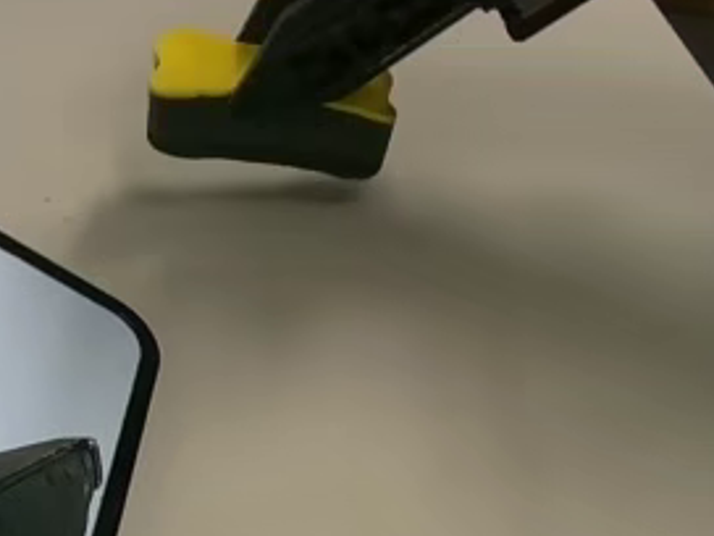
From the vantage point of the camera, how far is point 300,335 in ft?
0.858

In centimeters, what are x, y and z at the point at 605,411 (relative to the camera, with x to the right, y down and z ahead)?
(5.6, 3.3, 23.3)

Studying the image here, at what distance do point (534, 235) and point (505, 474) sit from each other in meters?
0.103

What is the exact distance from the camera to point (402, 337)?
0.851 ft

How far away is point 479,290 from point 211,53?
97mm

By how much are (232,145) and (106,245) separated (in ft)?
0.158

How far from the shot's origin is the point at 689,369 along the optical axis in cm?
24.7

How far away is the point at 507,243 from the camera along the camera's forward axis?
0.298 meters

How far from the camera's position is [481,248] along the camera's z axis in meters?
0.297

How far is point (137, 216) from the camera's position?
1.040 ft

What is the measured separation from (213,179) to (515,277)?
0.108 meters

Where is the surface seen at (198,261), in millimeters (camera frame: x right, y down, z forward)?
(-45, -1, 294)

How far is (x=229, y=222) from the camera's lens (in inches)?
12.33

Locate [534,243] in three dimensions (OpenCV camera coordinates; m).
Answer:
(0.050, -0.007, 0.297)

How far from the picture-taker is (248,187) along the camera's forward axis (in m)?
0.331

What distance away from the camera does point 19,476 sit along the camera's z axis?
0.271 ft
